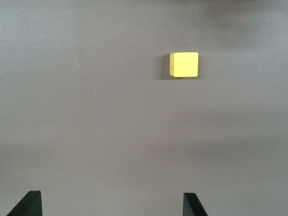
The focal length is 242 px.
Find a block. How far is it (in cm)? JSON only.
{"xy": [184, 64], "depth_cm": 48.8}
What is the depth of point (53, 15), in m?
0.511
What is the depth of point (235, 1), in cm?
50.8
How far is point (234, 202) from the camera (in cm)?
60.9
